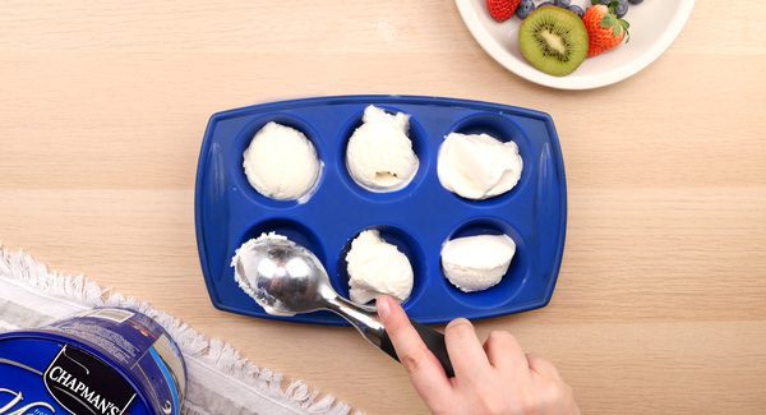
[INFO] the frozen yogurt ball @ (382, 152) distance from lens: 73.9 cm.
[INFO] depth to the sliced kiwi @ (553, 41): 75.5 cm.
[INFO] the point at (181, 308) depth: 77.8 cm.
[INFO] the point at (361, 275) z-depth: 74.1 cm.
[INFO] the point at (555, 204) z-depth: 75.8 cm.
[INFO] the point at (56, 24) distance to camera: 77.3 cm.
[INFO] range the sliced kiwi @ (553, 41) to the frozen yogurt ball @ (382, 152): 16.1 cm.
[INFO] d(the point at (555, 204), the point at (361, 275)): 16.2 cm.
